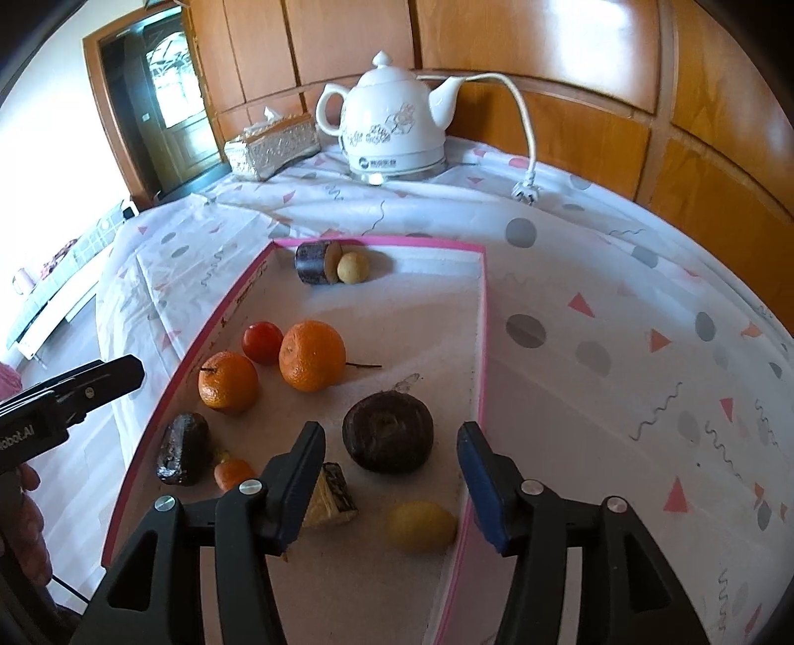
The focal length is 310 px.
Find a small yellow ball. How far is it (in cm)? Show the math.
Location: (353, 268)
Opposite edges: (353, 250), (353, 284)
Size in pixels = 284 - 250 = 34 px
Physical size ≈ 2.6 cm
Distance = focal length × physical size / size in pixels = 310 × 2.6 / 34 = 23.7 cm
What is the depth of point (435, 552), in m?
0.119
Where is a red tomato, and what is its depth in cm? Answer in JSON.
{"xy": [262, 341], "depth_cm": 18.6}
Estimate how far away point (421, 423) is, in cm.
13.8
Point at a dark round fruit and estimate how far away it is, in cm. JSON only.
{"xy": [388, 432], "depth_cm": 13.4}
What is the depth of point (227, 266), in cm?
30.0
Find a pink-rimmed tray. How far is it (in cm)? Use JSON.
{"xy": [479, 348], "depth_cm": 16.6}
